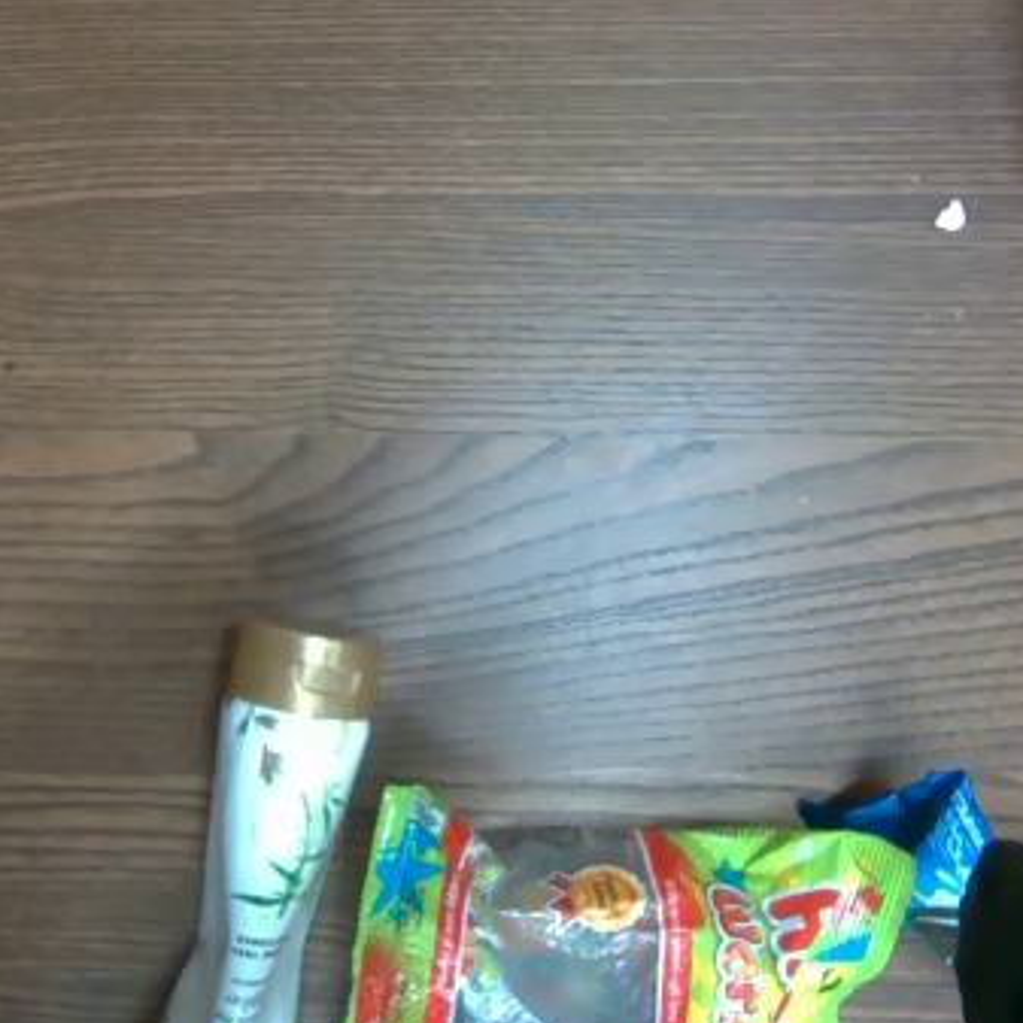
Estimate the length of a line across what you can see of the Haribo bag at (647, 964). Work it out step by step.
True size ≈ 16.1 cm
Endpoints: (358, 935), (856, 986)
Apparent size = √((856 − 358)² + (986 − 935)²) = 501 px
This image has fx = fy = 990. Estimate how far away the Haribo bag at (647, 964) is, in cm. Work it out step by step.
Distance = focal length × true size ÷ apparent size = 990 × 16.1 ÷ 501 = 31.8 cm
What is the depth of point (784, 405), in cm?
35.9
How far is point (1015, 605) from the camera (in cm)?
35.5
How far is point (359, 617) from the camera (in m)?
0.353
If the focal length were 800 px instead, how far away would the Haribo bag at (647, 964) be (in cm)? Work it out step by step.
Distance = focal length × true size ÷ apparent size = 800 × 16.1 ÷ 501 = 25.7 cm
